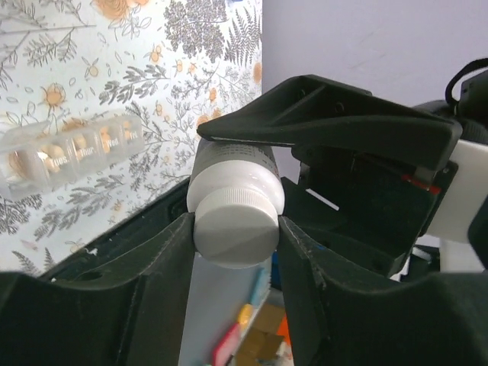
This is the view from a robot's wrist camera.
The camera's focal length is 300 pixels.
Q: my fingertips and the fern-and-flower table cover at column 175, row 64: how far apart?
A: About 30.6 cm from the fern-and-flower table cover.
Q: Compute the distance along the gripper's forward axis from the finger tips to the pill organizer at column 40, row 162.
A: About 9.5 cm, forward only.
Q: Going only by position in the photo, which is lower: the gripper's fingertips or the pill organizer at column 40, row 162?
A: The gripper's fingertips are lower in the photo.
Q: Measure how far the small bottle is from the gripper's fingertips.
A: Distance is 2.7 cm.
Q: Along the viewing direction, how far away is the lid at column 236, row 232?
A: Approximately 13.1 cm.
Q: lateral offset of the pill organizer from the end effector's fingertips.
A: Should be 16.9 cm left.
